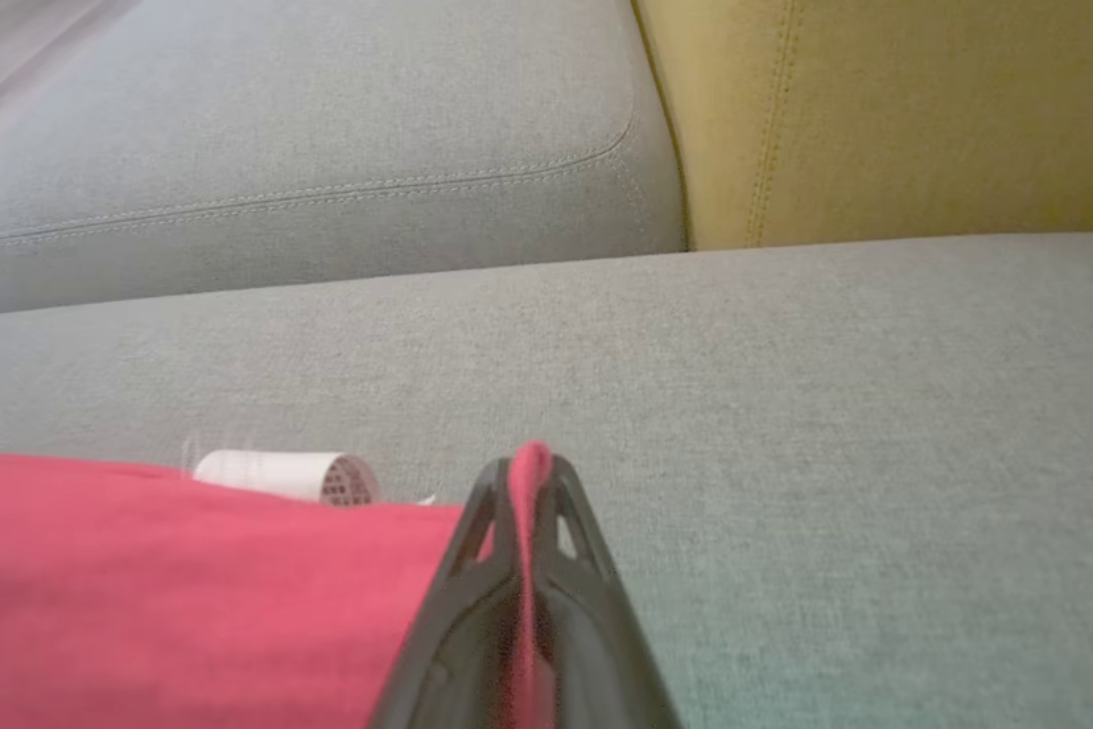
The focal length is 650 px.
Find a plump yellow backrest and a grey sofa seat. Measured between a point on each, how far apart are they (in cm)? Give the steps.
Plump yellow backrest: pixel (956, 65), depth ≈ 29.0 cm
Grey sofa seat: pixel (363, 107), depth ≈ 43.8 cm
Difference across the image ≈ 30.9 cm
Depth difference = 43.8 − 29.0 = 14.8 cm
Distance = √(difference across the image² + depth difference²) = √(30.9² + 14.8²) = 34.3 cm
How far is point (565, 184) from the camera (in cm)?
41.7
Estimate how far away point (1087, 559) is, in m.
0.162
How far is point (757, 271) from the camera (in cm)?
27.2
